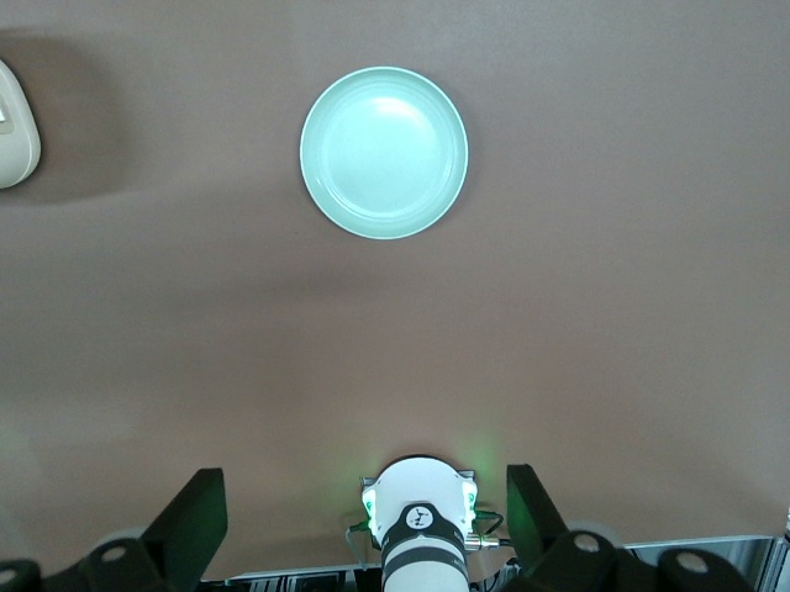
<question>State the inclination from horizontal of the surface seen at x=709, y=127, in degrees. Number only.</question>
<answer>0</answer>
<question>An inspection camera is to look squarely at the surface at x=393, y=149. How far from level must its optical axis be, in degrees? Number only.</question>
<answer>90</answer>
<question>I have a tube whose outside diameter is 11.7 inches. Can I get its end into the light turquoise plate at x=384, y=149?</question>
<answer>no</answer>
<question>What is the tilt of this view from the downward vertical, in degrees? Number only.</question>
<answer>22</answer>
